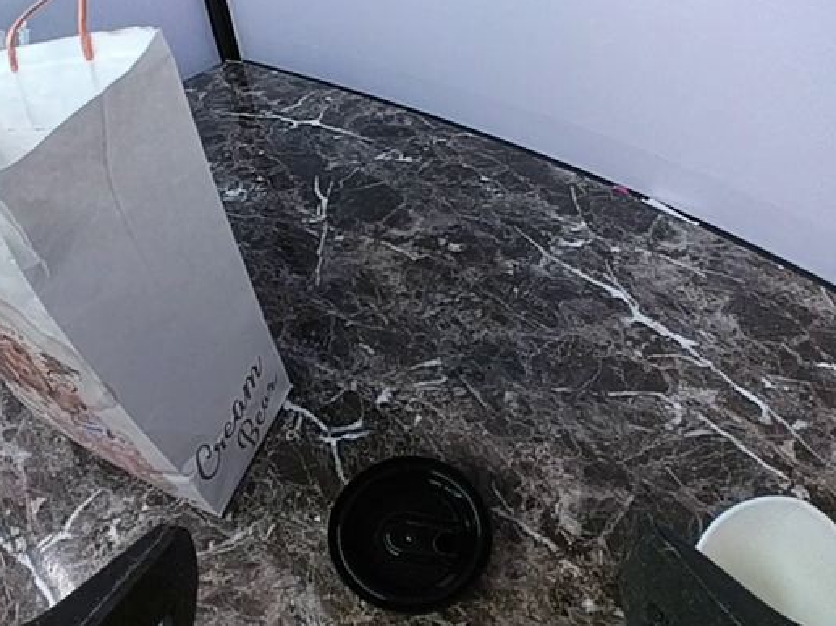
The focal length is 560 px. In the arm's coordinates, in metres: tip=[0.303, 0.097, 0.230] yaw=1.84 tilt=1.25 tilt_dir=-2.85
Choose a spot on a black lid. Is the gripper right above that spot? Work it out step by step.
Black lid: at (409, 524)
Spot straight below the gripper: below the image
Offset right in the image ≈ -0.013 m
Offset up in the image ≈ 0.084 m
Image right, in the arm's axes = (cos(yaw), sin(yaw)) = (cos(1.84), sin(1.84)) = (-0.266, 0.964)
Image up, in the arm's axes = (-sin(yaw), cos(yaw)) = (-0.964, -0.266)
Move = offset right * image right + offset up * image up = -0.013 * (-0.266, 0.964) + 0.084 * (-0.964, -0.266) = (-0.078, -0.035) m
Goal = tip + move = (0.303, 0.097) + (-0.078, -0.035) = (0.225, 0.062) m
Distance to move = sqrt((-0.078)^2 + (-0.035)^2) = 0.085 m
Lined up (within 0.02 m)? 0.085 >= 0.02, so no
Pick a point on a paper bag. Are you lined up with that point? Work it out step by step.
Paper bag: at (71, 245)
Spot straight below the gripper: below the image
Offset right in the image ≈ -0.131 m
Offset up in the image ≈ 0.113 m
Image right, in the arm's axes = (cos(yaw), sin(yaw)) = (cos(1.84), sin(1.84)) = (-0.266, 0.964)
Image up, in the arm's axes = (-sin(yaw), cos(yaw)) = (-0.964, -0.266)
Move = offset right * image right + offset up * image up = -0.131 * (-0.266, 0.964) + 0.113 * (-0.964, -0.266) = (-0.074, -0.156) m
Goal = tip + move = (0.303, 0.097) + (-0.074, -0.156) = (0.229, -0.059) m
Distance to move = sqrt((-0.074)^2 + (-0.156)^2) = 0.173 m
Lined up (within 0.02 m)? 0.173 >= 0.02, so no
